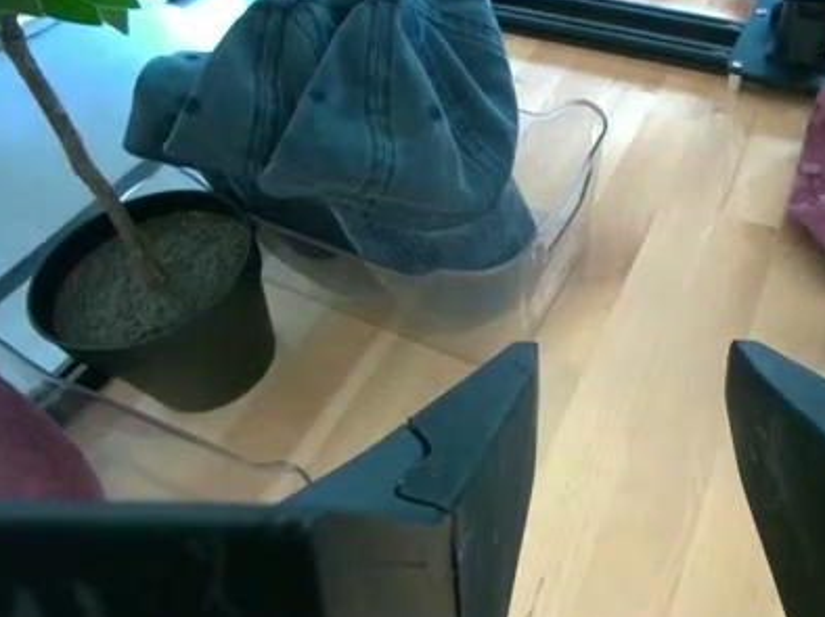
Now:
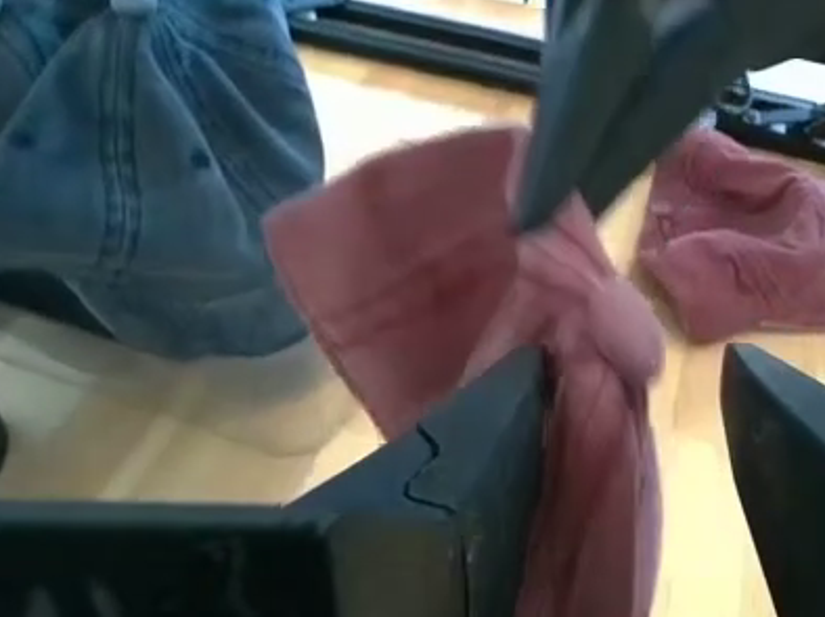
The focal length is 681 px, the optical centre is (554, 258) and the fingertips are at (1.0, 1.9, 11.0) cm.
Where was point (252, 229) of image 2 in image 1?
[466, 172]
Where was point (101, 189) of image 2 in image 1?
[368, 134]
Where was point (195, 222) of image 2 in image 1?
[431, 162]
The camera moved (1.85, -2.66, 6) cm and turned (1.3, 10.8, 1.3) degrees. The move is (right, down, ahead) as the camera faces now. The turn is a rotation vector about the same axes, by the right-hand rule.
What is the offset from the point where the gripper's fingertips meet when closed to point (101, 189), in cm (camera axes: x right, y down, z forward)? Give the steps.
Match in image 1: (368, 134)
Lens distortion: small
With the camera's turn undone = (368, 134) rotated by (-1.3, -10.8, -1.3) degrees = (219, 147)
Disparity in x = 219 - 101 = 118 px
Pixels from centre = 219 - 554 = -335 px
Depth = (focal length * move right - pixels from centre * move ahead) / disparity = (681 * 1.85 - (-335) * 6) / 118 = (1259.85 - (-2010)) / 118 = 3269.85 / 118 = 27.7 cm
Right of the camera ~ -18.7 cm
Down from the camera ~ -2.8 cm
From the fingertips = (right, down, depth) - fingertips = (-18.7, -2.8, 27.7) - (1.0, 1.9, 11.0) = (-19.7, -4.7, 16.7) cm
If I closed now, would that point be between the fingertips? no
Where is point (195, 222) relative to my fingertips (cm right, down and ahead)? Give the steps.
Match in image 1: (431, 162)
Lens distortion: small
With the camera's turn undone = (431, 162) rotated by (-1.3, -10.8, -1.3) degrees = (291, 177)
Disparity in x = 291 - 195 = 96 px
Pixels from centre = 291 - 554 = -263 px
Depth = (focal length * move right - pixels from centre * move ahead) / disparity = (681 * 1.85 - (-263) * 6) / 96 = (1259.85 - (-1578)) / 96 = 2837.85 / 96 = 29.6 cm
Right of the camera = (x - centre x) * depth / focal length = (195 - 554) * 29.6 / 681 = -15.6 cm
Down from the camera = (y - centre y) * depth / focal length = (222 - 258) * 29.6 / 681 = -1.6 cm
From the fingertips = (right, down, depth) - fingertips = (-15.6, -1.6, 29.6) - (1.0, 1.9, 11.0) = (-16.6, -3.5, 18.6) cm
If I closed now, would that point be between the fingertips? no
